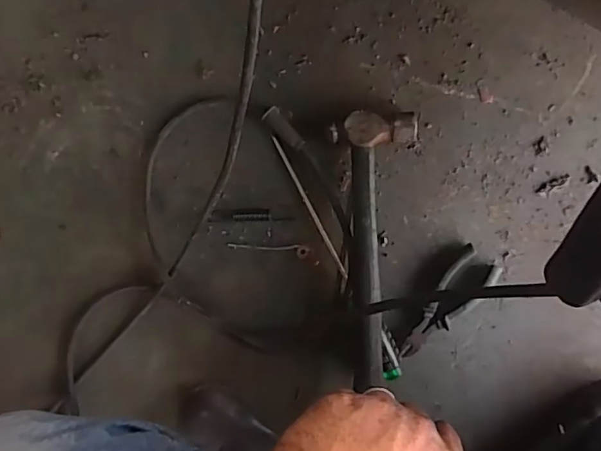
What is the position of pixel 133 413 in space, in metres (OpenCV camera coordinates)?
(-0.208, 0.233, 0.639)

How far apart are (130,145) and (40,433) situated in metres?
0.424

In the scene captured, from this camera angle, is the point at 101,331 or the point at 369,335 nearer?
the point at 369,335

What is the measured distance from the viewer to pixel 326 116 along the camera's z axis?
64.7 cm

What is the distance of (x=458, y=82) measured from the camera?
2.072 feet

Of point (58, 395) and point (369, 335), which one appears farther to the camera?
point (58, 395)

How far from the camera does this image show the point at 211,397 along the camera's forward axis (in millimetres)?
616

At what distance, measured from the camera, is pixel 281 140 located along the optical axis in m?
0.638

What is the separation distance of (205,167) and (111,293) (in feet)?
0.677

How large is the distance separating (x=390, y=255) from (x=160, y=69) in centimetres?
37.6

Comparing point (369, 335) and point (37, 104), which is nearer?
point (369, 335)

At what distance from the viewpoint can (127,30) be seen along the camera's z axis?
2.178 ft

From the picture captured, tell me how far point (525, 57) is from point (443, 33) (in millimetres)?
103

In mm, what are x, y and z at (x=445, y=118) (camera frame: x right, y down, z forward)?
(179, -131, 635)

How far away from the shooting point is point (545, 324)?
638 mm

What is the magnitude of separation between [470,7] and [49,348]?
26.84 inches

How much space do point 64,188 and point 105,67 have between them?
16.5 cm

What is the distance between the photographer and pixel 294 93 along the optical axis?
0.649m

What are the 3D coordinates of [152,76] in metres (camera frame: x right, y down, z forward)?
(-0.189, -0.191, 0.662)

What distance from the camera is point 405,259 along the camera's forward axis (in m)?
0.644

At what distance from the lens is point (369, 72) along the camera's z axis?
64.2 centimetres
